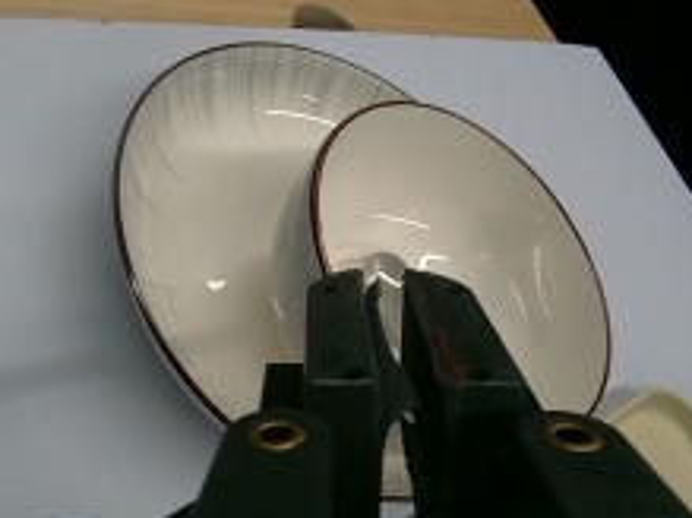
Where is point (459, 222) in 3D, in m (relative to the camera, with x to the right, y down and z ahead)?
(0.040, -0.013, 0.248)

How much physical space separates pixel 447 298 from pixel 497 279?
0.481 ft

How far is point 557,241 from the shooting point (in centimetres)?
24.4

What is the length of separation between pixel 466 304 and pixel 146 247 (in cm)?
13.5

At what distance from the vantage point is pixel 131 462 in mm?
194

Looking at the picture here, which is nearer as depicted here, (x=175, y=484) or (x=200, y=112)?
(x=175, y=484)

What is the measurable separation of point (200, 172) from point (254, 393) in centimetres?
8.4

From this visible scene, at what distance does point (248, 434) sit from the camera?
0.235 feet

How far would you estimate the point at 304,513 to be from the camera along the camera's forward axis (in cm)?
5.9

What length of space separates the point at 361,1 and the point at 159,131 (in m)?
0.234

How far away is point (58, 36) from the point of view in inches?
10.04

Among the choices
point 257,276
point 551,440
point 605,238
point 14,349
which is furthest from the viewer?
point 605,238

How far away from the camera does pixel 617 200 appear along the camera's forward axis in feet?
1.414

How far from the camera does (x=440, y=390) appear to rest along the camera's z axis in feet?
0.267

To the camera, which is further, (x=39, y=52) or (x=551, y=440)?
(x=39, y=52)

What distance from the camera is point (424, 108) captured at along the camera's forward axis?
0.227m

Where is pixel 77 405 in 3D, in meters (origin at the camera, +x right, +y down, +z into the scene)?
(-0.078, 0.043, 0.194)
